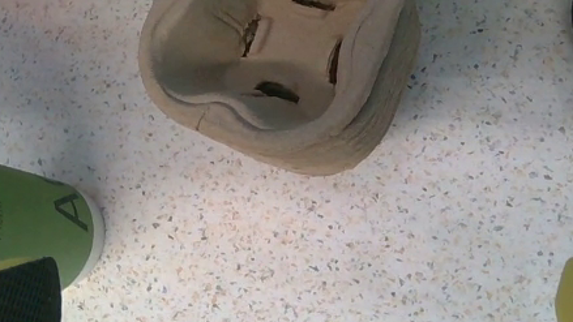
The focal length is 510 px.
**How close are the fingertips to the takeout coffee at 13,213, distance-wise? Roughly is fine.**
About 19 cm.

